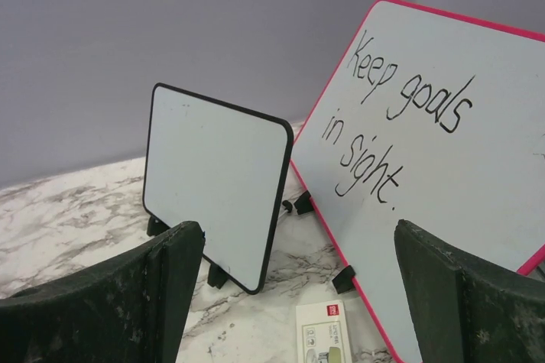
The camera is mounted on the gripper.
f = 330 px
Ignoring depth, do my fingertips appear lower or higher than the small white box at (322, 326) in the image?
The fingertips are higher in the image.

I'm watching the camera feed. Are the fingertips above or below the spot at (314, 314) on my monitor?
In the picture, the fingertips are above the spot at (314, 314).

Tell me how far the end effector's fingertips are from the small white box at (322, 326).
23.7 centimetres in a straight line.

